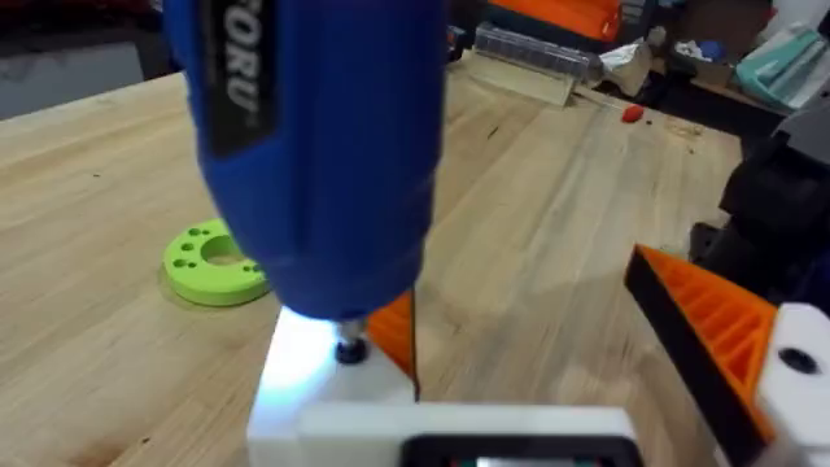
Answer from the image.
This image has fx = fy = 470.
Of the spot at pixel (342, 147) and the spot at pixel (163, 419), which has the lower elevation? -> the spot at pixel (163, 419)
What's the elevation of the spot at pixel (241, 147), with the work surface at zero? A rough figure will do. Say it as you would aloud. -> twenty-four centimetres
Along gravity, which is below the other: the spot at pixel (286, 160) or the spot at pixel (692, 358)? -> the spot at pixel (692, 358)
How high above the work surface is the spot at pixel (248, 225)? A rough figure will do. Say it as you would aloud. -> twenty-three centimetres
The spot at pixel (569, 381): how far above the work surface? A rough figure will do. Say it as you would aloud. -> zero centimetres
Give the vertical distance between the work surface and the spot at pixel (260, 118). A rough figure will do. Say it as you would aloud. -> twenty-five centimetres
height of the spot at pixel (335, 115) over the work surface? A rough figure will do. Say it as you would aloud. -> twenty-five centimetres
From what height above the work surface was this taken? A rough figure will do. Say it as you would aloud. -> twenty-eight centimetres
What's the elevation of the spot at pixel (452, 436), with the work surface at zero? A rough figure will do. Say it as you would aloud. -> twenty-one centimetres
